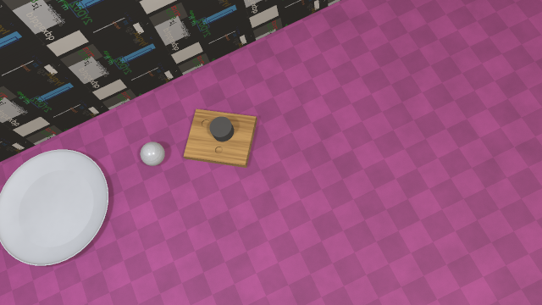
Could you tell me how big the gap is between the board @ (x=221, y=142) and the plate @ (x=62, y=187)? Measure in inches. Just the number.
5.3
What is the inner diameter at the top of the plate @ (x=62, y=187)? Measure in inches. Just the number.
7.7
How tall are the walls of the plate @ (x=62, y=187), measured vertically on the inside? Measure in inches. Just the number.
0.6
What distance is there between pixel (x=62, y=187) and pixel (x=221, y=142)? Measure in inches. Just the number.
11.3
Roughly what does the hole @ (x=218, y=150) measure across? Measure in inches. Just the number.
0.5
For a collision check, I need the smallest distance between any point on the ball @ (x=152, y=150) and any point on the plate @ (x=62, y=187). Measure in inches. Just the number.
2.7
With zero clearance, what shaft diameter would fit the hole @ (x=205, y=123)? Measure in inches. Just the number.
0.6
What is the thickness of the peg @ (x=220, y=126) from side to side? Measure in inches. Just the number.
1.5
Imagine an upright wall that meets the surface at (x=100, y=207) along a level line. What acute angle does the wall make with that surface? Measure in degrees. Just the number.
70
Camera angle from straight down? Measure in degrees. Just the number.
22
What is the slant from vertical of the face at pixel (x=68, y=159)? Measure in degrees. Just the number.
69
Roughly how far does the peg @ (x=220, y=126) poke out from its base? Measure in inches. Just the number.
0.8
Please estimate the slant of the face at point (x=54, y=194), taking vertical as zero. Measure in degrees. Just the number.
90
